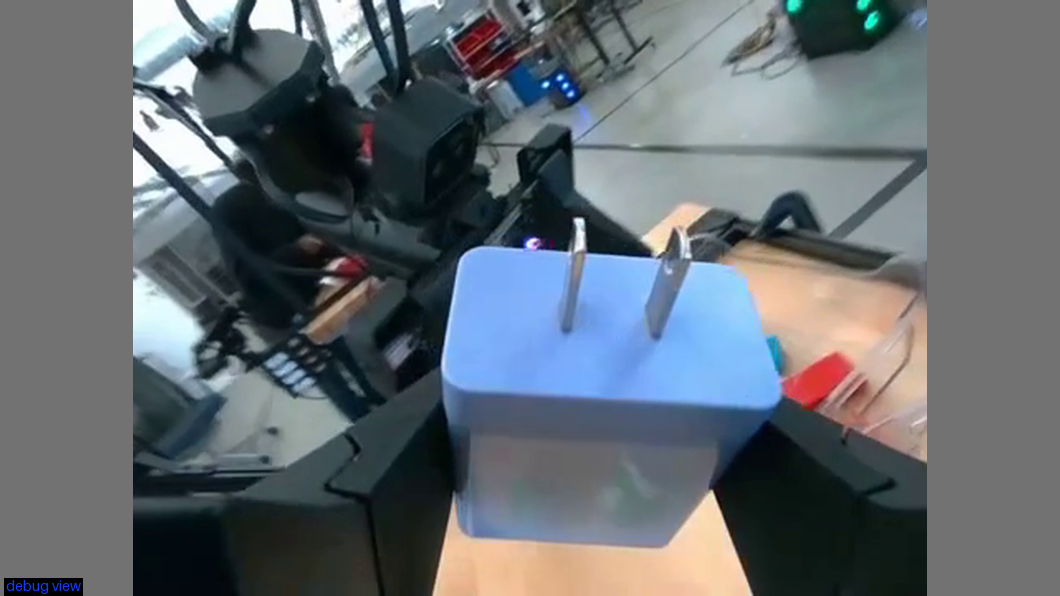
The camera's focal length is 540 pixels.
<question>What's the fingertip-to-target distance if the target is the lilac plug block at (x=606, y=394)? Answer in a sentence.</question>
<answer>The lilac plug block at (x=606, y=394) sits 1.3 in from the gripper's fingertips.</answer>
